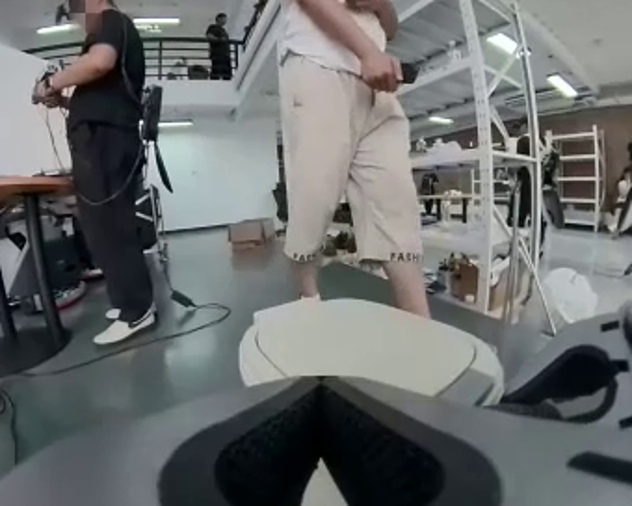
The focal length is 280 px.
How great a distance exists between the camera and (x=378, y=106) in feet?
2.769

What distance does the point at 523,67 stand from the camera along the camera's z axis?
1196mm

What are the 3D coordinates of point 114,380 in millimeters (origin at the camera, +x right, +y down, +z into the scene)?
(-729, 472, 848)

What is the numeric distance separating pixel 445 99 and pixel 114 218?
2009 millimetres

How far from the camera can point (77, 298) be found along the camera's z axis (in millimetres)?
1683

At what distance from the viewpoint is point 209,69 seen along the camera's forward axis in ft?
14.652

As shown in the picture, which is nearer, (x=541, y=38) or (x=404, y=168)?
(x=404, y=168)

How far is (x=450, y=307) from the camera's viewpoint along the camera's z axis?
1.284 meters

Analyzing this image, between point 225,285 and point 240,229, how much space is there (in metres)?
1.304

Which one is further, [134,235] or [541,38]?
[541,38]

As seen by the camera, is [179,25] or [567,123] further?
[179,25]

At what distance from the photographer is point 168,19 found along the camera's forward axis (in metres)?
5.047

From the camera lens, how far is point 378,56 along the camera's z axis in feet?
2.285

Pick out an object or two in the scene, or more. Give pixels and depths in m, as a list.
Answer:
- bin (368,343): 0.298 m

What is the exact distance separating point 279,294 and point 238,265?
953mm

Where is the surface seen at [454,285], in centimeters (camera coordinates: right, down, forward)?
(88.1, 21.4, 168.3)

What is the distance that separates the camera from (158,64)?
12.850 feet

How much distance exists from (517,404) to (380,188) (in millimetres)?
763
